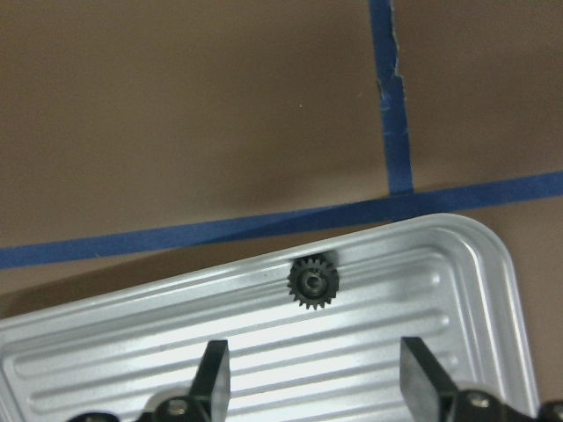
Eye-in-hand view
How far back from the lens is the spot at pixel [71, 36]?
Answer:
Looks like 17.1 centimetres.
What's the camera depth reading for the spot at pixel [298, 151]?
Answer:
I'd say 17.0 centimetres.
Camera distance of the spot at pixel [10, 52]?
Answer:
About 17.4 centimetres from the camera.
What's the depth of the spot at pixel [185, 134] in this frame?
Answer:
Approximately 17.4 centimetres.
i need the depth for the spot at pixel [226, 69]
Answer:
Depth: 16.7 centimetres.
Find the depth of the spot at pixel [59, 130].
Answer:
Estimated at 17.9 centimetres.
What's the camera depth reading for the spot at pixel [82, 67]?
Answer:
17.3 centimetres or so.
